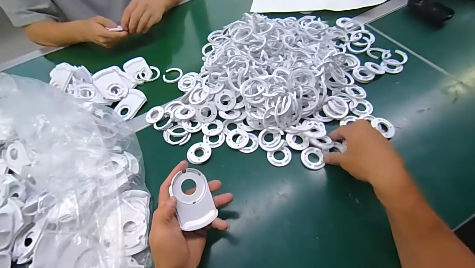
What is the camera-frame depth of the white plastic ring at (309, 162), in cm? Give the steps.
Edge pixels: (300, 158), (323, 158)
Physical size across the line of sight ≈ 4.2 cm
Size in pixels = 323 − 300 = 23 px
Focal length ≈ 230 px
Distance from the camera = focal length × physical size / size in pixels = 230 × 4.2 / 23 = 42.0 cm
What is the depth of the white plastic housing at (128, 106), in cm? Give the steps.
Edge pixels: (142, 91), (120, 116)
Physical size across the line of sight ≈ 7.8 cm
Size in pixels = √((142 − 120)² + (116 − 91)²) = 33 px
Distance from the camera = focal length × physical size / size in pixels = 230 × 7.8 / 33 = 54.4 cm
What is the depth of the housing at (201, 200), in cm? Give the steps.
Edge pixels: (180, 171), (202, 228)
Physical size across the line of sight ≈ 9.1 cm
Size in pixels = √((202 − 180)² + (228 − 171)²) = 61 px
Distance from the camera = focal length × physical size / size in pixels = 230 × 9.1 / 61 = 34.3 cm
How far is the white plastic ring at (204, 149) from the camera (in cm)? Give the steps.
Edge pixels: (186, 153), (211, 153)
Physical size across the line of sight ≈ 4.8 cm
Size in pixels = 211 − 186 = 25 px
Distance from the camera = focal length × physical size / size in pixels = 230 × 4.8 / 25 = 44.2 cm
